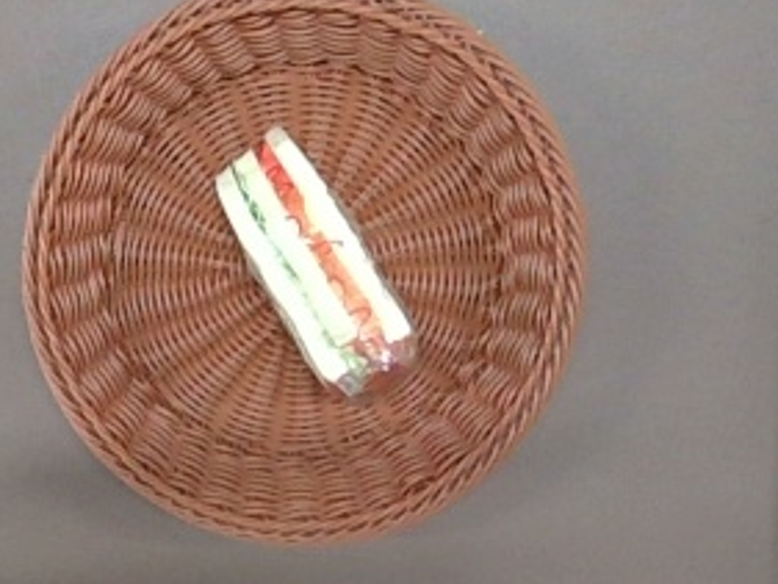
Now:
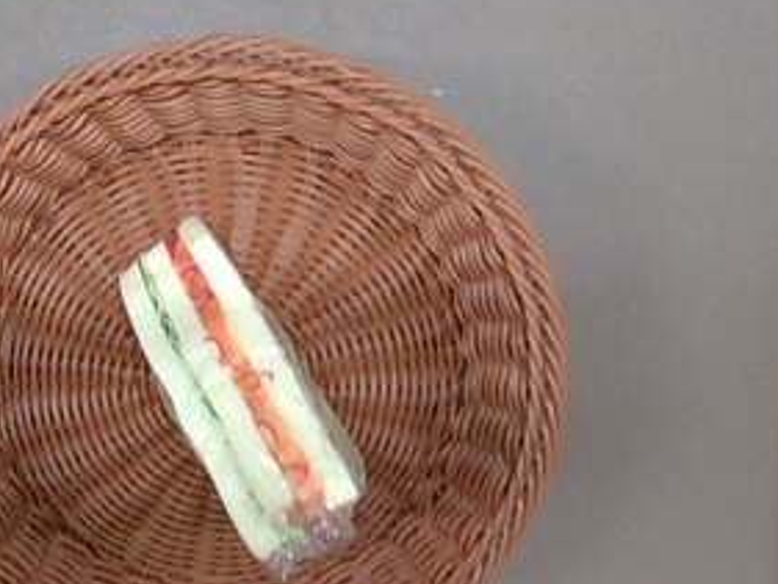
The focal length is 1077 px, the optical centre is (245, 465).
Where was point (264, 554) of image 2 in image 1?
[333, 378]
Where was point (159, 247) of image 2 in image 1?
[248, 154]
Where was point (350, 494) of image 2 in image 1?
[404, 330]
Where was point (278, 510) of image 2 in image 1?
[346, 343]
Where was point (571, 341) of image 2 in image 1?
[594, 244]
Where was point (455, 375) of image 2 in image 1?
[494, 269]
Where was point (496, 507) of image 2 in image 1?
[528, 375]
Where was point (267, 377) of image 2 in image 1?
[337, 245]
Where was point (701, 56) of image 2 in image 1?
[701, 0]
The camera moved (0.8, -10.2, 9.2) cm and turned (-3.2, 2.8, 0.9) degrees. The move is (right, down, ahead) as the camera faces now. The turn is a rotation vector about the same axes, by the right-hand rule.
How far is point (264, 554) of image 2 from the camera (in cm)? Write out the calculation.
In image 1: (333, 378)
Lens distortion: small
With the camera's turn undone = (333, 378) rotated by (3.2, -2.8, -0.9) degrees = (279, 316)
Shift in y = 316 - 554 = -238 px
Pixels from centre = 316 - 465 = -149 px
Depth = (focal length * move down - pixels from centre * move ahead) / shift = (1077 * (-10.2) - (-149) * 9.2) / (-238) = (-10985.4 - (-1370.8)) / (-238) = -9614.6 / (-238) = 40.4 cm
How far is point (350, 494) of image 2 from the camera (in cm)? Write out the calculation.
In image 1: (404, 330)
Lens distortion: small
With the camera's turn undone = (404, 330) rotated by (3.2, -2.8, -0.9) degrees = (349, 267)
Shift in y = 267 - 494 = -227 px
Pixels from centre = 267 - 465 = -198 px
Depth = (focal length * move down - pixels from centre * move ahead) / shift = (1077 * (-10.2) - (-198) * 9.2) / (-227) = (-10985.4 - (-1821.6)) / (-227) = -9163.8 / (-227) = 40.4 cm
